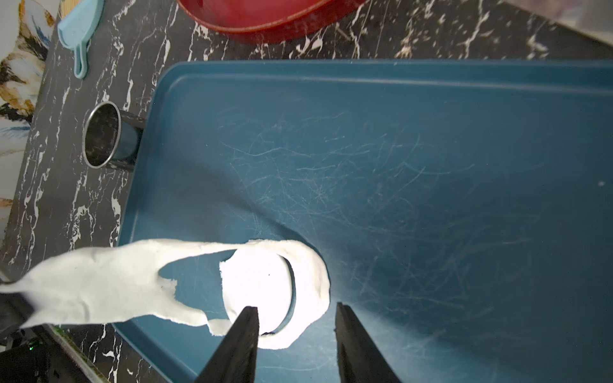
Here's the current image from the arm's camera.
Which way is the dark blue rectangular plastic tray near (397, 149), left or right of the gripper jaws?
right

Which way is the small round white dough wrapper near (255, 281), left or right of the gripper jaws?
left

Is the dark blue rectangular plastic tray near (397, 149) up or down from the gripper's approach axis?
up

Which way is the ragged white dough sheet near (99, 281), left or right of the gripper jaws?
left

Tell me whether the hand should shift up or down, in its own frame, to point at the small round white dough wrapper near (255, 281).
down

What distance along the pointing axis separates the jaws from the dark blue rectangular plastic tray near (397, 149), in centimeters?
7.6 cm

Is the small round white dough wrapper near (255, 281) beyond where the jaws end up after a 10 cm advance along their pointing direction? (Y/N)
N

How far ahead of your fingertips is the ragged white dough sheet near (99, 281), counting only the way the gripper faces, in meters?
0.020 m

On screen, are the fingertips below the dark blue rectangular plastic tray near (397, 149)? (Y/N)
Y

